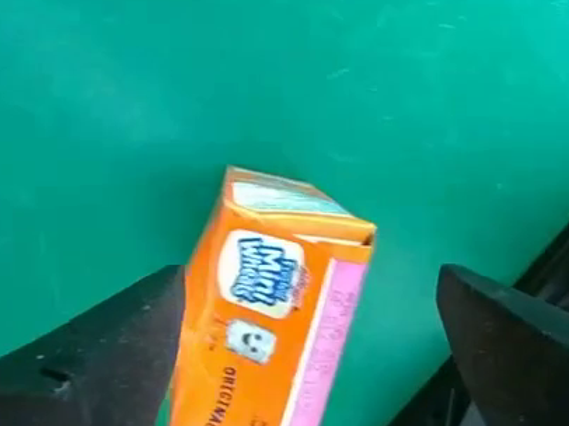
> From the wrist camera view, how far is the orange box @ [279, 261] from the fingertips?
1.5cm
